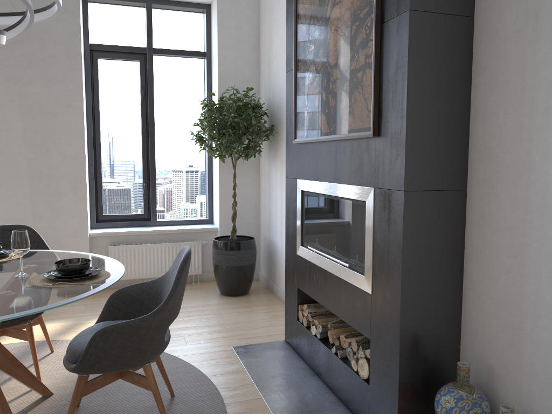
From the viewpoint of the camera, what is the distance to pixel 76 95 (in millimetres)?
4537

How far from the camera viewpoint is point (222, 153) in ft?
14.7

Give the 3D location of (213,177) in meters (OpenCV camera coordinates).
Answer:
(-0.70, -0.33, 5.34)

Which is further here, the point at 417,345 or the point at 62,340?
the point at 62,340

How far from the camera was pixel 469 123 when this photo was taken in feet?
6.80

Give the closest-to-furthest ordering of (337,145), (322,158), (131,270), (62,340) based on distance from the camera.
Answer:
(337,145) < (322,158) < (62,340) < (131,270)

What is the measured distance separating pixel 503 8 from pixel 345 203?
3.74 ft

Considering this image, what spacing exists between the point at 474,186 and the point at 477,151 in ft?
0.49

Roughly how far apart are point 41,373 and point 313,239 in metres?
1.88

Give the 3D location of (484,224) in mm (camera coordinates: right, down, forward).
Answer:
(877, 74, 2007)

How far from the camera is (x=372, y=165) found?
225cm

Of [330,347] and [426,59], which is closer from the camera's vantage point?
[426,59]

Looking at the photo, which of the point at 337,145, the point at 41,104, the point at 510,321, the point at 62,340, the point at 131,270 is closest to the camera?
the point at 510,321

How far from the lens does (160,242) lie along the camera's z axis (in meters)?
5.04

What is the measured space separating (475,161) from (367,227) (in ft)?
1.85

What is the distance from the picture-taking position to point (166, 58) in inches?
205

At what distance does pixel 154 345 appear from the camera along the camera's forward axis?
2176 mm

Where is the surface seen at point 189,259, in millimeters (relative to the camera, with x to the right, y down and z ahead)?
(-416, 250, 2299)

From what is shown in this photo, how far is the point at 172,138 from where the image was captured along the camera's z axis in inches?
209

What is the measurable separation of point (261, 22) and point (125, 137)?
189cm

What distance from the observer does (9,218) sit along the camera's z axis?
446 centimetres

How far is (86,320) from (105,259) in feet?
5.14
